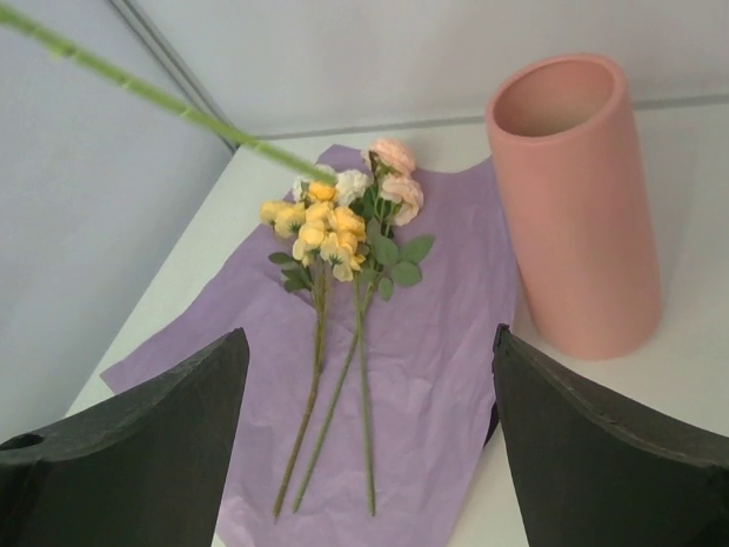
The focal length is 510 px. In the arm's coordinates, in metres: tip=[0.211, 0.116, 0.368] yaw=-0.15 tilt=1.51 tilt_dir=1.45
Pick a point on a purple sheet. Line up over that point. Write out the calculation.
Purple sheet: at (430, 328)
Spot straight below the gripper: (553, 530)
Offset right in the picture ≈ -0.094 m
Offset up in the picture ≈ 0.216 m
Picture right, in the arm's axes = (cos(yaw), sin(yaw)) = (cos(-0.15), sin(-0.15)) = (0.989, -0.149)
Picture up, in the arm's axes = (-sin(yaw), cos(yaw)) = (0.149, 0.989)
Move = offset right × picture right + offset up × picture up = -0.094 × (0.989, -0.149) + 0.216 × (0.149, 0.989) = (-0.061, 0.228) m
Target = tip + move = (0.211, 0.116) + (-0.061, 0.228) = (0.150, 0.344) m
Distance to move = √((-0.061)² + 0.228²) = 0.236 m
Already lined up (within 0.02 m)? 0.236 ≥ 0.02, so no
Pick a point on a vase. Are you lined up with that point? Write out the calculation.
Vase: at (559, 114)
Spot straight below the gripper: (553, 530)
Offset right in the picture ≈ 0.082 m
Offset up in the picture ≈ 0.233 m
Picture right, in the arm's axes = (cos(yaw), sin(yaw)) = (cos(-0.15), sin(-0.15)) = (0.989, -0.149)
Picture up, in the arm's axes = (-sin(yaw), cos(yaw)) = (0.149, 0.989)
Move = offset right × picture right + offset up × picture up = 0.082 × (0.989, -0.149) + 0.233 × (0.149, 0.989) = (0.116, 0.218) m
Target = tip + move = (0.211, 0.116) + (0.116, 0.218) = (0.327, 0.334) m
Distance to move = √(0.116² + 0.218²) = 0.247 m
Lined up (within 0.02 m)? 0.247 ≥ 0.02, so no
